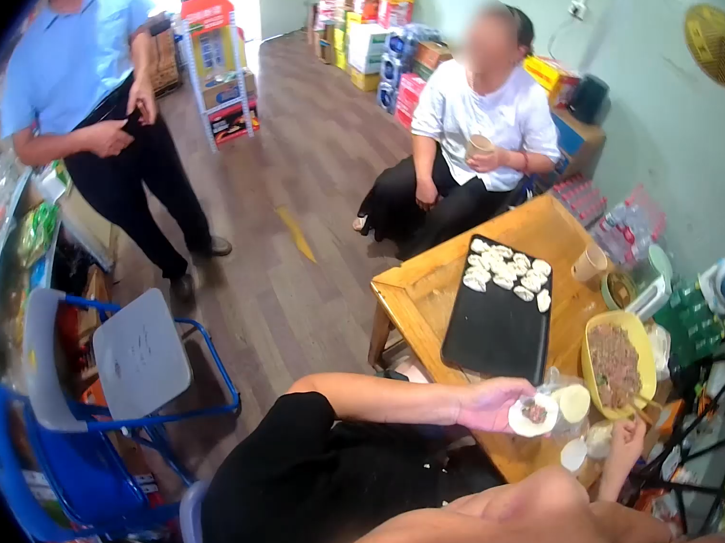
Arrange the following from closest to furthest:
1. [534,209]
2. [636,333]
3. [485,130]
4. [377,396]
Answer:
[377,396] → [636,333] → [534,209] → [485,130]

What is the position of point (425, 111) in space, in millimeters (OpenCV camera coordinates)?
(208, -566, 906)

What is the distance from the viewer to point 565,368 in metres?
0.490

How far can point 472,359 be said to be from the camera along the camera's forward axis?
20.57 inches

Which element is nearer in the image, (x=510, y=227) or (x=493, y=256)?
(x=493, y=256)

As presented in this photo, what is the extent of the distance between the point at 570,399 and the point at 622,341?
0.198 m

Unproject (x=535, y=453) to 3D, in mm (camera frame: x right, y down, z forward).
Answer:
(328, 360, 419)

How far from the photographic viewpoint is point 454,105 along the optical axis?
2.698 feet

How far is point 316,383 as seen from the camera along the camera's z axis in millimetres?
416

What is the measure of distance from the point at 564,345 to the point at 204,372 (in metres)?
1.224

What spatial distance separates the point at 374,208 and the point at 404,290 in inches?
23.49

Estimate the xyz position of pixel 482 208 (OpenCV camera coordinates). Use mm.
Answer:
(431, -232, 982)

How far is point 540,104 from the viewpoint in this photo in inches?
27.12

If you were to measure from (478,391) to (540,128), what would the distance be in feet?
2.687

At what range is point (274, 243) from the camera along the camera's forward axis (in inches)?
55.68

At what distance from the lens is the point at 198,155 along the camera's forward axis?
1752mm

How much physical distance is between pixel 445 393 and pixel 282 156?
5.561 feet

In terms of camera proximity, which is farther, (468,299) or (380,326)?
(380,326)

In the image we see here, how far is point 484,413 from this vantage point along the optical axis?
34.4cm

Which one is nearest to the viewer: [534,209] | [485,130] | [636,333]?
[636,333]

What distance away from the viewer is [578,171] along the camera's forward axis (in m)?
1.177

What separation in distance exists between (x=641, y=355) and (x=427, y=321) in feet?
1.821

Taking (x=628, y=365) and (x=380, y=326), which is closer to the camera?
(x=628, y=365)
